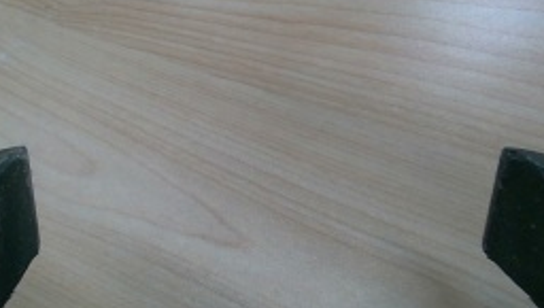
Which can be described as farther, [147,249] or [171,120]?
[171,120]

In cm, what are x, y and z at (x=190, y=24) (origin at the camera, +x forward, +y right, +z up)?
(16.3, -3.0, 4.7)

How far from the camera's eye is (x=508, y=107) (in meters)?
0.140

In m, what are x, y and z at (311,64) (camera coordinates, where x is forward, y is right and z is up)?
(0.151, 0.012, 0.029)

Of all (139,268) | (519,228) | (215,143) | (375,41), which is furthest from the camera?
(375,41)

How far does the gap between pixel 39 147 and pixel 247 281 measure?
75mm

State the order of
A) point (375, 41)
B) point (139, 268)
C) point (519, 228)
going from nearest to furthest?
point (519, 228), point (139, 268), point (375, 41)

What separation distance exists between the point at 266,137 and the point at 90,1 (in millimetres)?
96

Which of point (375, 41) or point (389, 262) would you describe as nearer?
point (389, 262)

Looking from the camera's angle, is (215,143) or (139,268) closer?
(139,268)

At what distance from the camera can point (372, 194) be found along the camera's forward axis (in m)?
0.124

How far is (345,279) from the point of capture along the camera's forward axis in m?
0.112

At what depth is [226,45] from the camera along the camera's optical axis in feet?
0.515

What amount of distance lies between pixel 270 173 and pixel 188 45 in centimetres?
5.9

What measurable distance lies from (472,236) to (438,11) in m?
0.084

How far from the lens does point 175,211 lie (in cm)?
12.2

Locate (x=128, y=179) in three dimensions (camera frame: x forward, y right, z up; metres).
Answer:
(0.127, -0.041, -0.007)

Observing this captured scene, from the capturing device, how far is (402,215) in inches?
4.77

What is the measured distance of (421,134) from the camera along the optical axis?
0.135m

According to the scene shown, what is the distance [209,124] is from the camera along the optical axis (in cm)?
13.8

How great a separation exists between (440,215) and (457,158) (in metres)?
0.019

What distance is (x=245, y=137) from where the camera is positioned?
0.135 m

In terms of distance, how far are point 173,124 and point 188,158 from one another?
1.4cm
